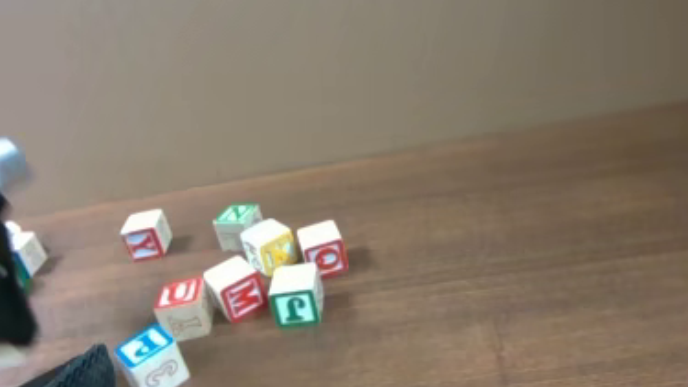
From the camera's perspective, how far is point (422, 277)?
431 mm

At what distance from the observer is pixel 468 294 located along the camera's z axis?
40.3 centimetres

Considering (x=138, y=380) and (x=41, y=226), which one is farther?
(x=41, y=226)

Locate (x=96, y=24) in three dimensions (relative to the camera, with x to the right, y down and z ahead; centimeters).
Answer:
(-23.1, -15.9, 57.6)

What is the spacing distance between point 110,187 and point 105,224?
2.31 inches

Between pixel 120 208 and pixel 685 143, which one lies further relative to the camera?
pixel 120 208

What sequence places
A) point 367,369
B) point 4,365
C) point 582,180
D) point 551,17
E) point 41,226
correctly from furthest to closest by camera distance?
point 41,226 → point 551,17 → point 582,180 → point 4,365 → point 367,369

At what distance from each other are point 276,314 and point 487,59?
1.094 ft

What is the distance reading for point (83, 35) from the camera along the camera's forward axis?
22.88 inches

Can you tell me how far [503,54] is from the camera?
57.9 centimetres

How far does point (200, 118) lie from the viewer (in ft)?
2.034

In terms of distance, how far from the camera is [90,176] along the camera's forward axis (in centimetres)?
65.5

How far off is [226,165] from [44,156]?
18.5 centimetres

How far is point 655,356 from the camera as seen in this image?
0.319 metres

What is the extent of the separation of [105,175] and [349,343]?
38.6 cm

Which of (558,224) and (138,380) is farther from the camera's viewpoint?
(558,224)

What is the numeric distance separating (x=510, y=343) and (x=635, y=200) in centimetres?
18.8

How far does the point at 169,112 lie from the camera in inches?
24.34

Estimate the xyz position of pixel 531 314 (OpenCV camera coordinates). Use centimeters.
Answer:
(11.9, 7.7, 37.1)

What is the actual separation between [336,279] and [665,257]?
23.3 centimetres

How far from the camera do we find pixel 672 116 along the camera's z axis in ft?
1.871

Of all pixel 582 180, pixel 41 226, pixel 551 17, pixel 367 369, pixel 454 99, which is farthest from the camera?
pixel 41 226

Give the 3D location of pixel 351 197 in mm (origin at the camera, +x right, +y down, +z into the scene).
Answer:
(9, 3, 560)
